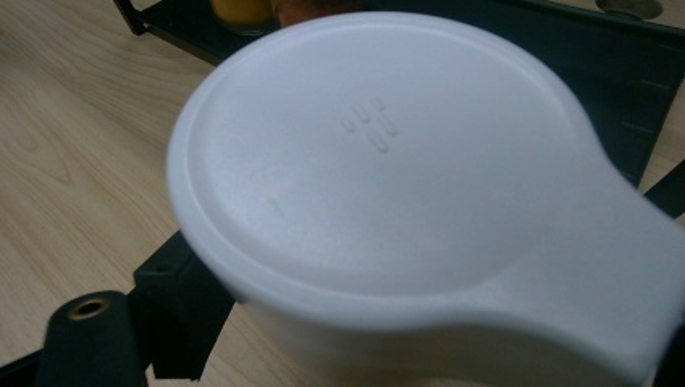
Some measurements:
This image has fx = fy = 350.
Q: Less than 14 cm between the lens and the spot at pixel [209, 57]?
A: no
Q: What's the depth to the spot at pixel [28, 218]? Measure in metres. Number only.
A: 0.205
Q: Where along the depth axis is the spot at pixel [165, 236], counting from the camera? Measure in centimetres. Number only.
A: 19.2
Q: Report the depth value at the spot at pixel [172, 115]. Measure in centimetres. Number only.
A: 25.0
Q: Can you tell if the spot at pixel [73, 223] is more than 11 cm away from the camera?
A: yes
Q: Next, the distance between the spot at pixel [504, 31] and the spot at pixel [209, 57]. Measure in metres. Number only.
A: 0.227
